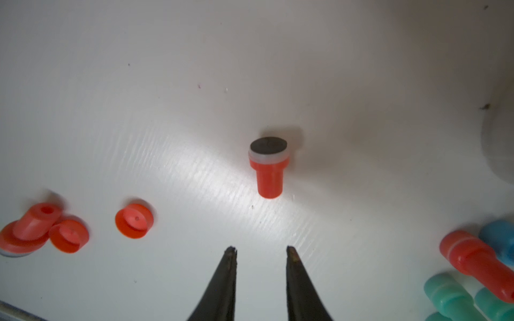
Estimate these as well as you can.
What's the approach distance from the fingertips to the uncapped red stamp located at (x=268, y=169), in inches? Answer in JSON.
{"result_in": 1.3}
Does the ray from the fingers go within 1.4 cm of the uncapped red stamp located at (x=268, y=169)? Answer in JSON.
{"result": false}
